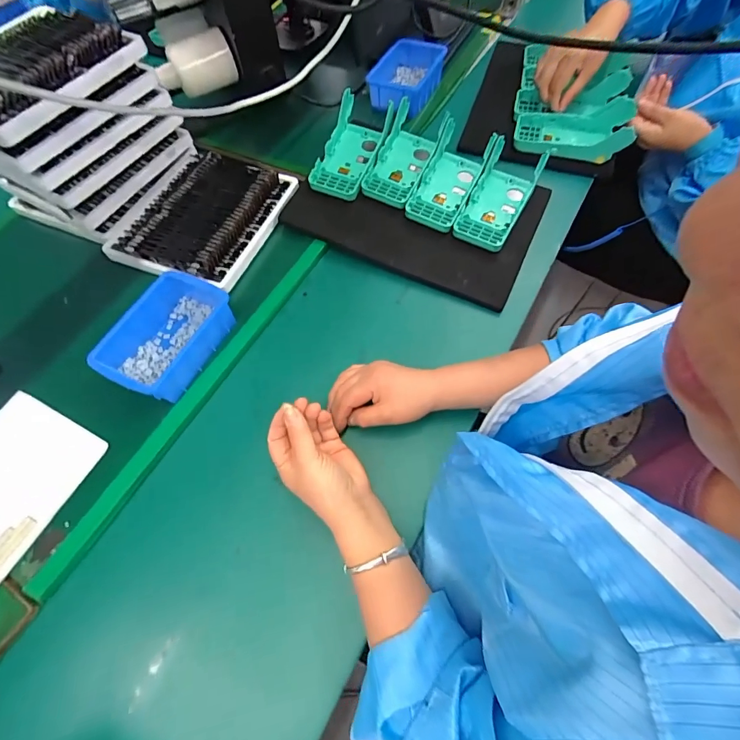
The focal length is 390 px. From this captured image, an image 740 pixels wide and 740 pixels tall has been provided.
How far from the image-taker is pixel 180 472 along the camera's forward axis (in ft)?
1.53

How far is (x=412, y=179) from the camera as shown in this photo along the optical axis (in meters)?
0.60

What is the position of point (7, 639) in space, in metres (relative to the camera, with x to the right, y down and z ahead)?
(-0.334, 0.249, 0.363)

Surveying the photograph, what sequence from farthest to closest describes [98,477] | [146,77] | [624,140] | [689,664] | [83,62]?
1. [624,140]
2. [146,77]
3. [83,62]
4. [98,477]
5. [689,664]

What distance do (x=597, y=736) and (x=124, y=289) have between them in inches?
24.96

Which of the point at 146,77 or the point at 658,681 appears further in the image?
the point at 146,77

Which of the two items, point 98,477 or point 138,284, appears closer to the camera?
point 98,477

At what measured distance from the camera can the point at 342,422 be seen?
0.43 meters

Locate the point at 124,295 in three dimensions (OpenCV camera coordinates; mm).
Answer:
(-337, -102, 540)

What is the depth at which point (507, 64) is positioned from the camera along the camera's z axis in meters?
0.77

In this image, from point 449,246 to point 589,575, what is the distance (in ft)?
1.49

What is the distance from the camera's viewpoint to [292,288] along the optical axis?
0.54 m

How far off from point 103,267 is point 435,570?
1.935ft

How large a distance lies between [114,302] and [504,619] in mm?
581

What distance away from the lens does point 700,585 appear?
0.15 meters

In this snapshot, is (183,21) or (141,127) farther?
(183,21)

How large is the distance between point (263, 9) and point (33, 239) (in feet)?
1.69

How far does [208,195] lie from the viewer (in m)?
0.58

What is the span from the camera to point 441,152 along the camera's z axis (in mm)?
613

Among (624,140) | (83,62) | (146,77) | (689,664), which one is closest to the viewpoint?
(689,664)

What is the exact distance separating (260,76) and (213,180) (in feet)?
0.76

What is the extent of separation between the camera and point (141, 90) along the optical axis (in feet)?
1.77

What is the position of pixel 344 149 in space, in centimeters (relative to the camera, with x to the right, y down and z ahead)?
(-4.0, -34.3, 61.3)
